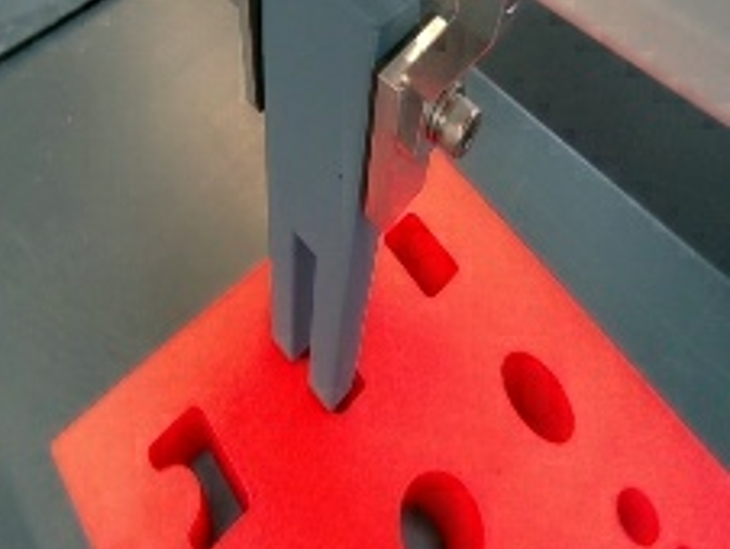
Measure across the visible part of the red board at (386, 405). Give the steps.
Real size ≈ 26.3 cm
Opposite edges: (95, 405), (663, 405)
Apparent size = 663 − 95 = 568 px
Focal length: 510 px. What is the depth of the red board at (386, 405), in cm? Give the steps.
Depth = focal length × real size / apparent size = 510 × 26.3 / 568 = 23.6 cm
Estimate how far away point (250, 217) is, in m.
0.33
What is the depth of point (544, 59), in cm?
36.8
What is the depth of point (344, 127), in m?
0.12
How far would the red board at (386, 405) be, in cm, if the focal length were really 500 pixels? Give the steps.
Depth = focal length × real size / apparent size = 500 × 26.3 / 568 = 23.2 cm
